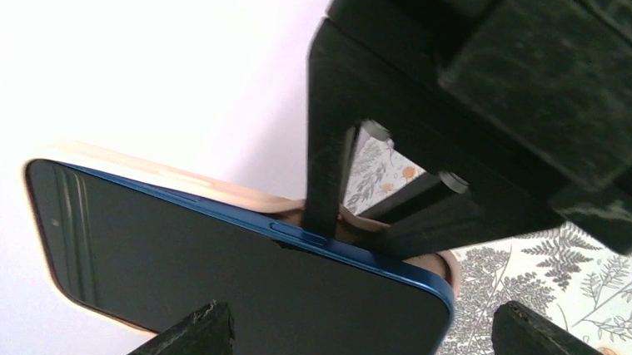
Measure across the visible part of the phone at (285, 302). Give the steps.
Real size ≈ 14.3 cm
Endpoints: (36, 218), (434, 352)
Apparent size = √((434 - 36)² + (352 - 218)²) = 420 px
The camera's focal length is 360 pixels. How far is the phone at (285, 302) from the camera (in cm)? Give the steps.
Depth = focal length × real size / apparent size = 360 × 14.3 / 420 = 12.3 cm
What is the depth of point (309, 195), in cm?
9.9
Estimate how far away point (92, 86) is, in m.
0.331
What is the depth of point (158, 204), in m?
0.110
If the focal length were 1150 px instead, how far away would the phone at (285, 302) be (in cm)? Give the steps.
Depth = focal length × real size / apparent size = 1150 × 14.3 / 420 = 39.2 cm
